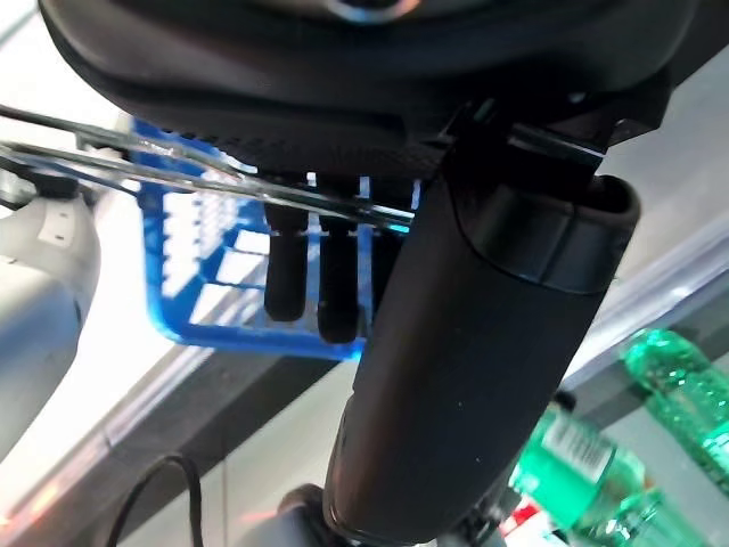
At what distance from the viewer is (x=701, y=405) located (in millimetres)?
340

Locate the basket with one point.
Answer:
[195,261]
